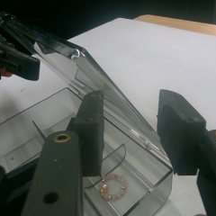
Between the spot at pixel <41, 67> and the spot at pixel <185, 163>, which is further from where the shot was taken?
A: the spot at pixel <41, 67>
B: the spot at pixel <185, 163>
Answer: A
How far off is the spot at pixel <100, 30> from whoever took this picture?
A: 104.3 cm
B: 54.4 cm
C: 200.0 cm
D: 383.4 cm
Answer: B
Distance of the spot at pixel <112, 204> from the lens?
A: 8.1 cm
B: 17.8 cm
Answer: B
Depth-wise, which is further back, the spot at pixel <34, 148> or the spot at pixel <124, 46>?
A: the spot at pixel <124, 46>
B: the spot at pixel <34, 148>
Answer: A
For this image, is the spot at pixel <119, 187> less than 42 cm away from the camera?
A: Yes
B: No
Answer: A
